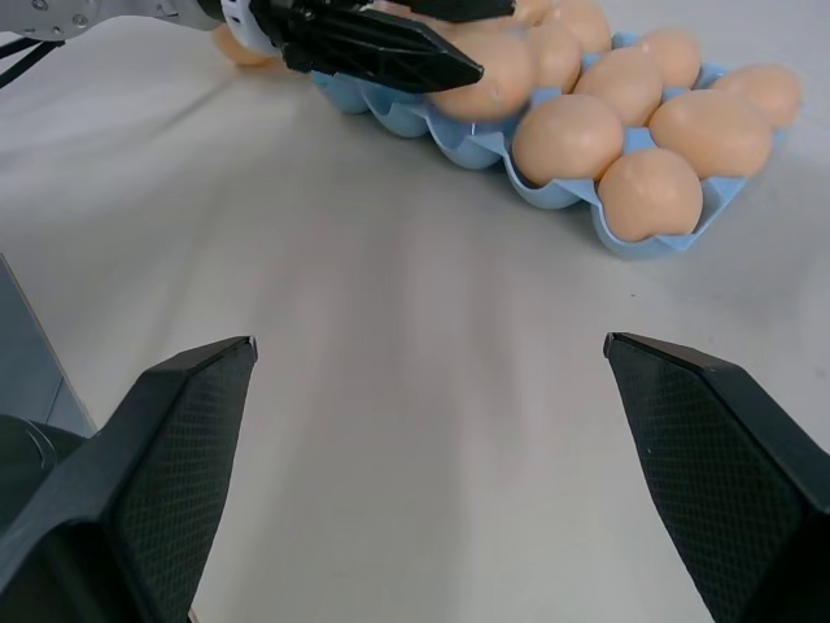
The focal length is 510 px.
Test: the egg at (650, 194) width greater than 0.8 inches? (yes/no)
yes
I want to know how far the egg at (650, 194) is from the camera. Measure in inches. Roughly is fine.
8 inches
